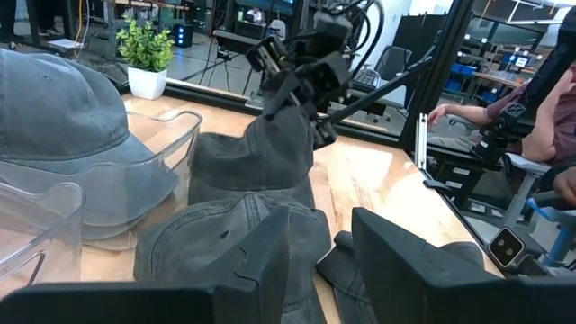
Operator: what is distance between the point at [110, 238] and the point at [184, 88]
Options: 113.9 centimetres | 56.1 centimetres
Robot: 56.1 centimetres
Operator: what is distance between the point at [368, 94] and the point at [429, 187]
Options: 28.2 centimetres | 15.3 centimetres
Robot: 28.2 centimetres
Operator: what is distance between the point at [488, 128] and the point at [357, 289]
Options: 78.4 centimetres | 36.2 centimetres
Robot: 78.4 centimetres
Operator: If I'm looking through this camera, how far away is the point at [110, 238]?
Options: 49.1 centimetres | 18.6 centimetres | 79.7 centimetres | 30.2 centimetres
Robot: 30.2 centimetres
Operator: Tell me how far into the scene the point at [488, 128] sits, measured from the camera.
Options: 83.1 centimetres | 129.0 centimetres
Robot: 83.1 centimetres
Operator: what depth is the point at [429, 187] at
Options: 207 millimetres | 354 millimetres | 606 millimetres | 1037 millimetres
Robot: 606 millimetres
